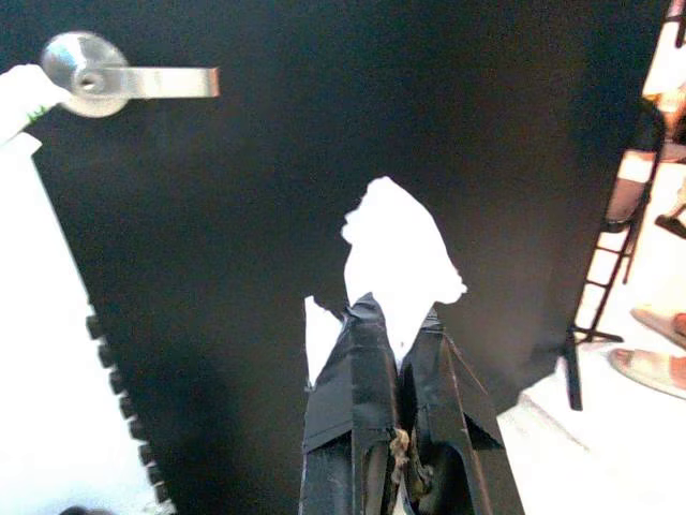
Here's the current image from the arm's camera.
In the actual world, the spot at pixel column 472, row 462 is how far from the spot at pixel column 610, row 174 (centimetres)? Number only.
98.0
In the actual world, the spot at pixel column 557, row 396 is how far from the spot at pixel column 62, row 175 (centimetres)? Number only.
114.8
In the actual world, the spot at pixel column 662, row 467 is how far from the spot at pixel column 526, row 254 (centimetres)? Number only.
57.9
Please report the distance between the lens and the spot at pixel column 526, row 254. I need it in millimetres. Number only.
831
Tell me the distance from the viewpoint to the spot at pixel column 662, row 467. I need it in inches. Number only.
36.9
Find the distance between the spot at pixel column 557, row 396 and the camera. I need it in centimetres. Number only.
109.5
